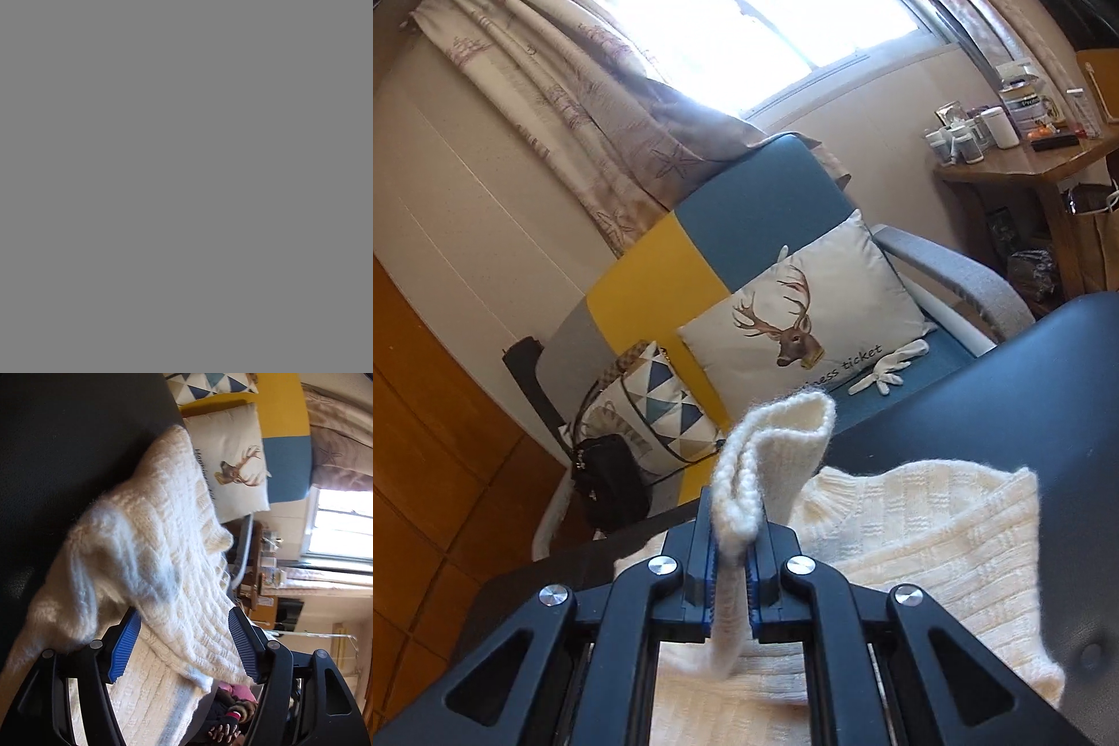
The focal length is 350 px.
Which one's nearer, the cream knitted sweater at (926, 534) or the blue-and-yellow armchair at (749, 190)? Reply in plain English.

That's the cream knitted sweater.

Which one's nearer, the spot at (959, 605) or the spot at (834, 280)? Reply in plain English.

That's the spot at (959, 605).

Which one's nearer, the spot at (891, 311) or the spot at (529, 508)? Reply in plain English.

That's the spot at (891, 311).

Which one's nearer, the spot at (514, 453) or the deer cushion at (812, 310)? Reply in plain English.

That's the deer cushion at (812, 310).

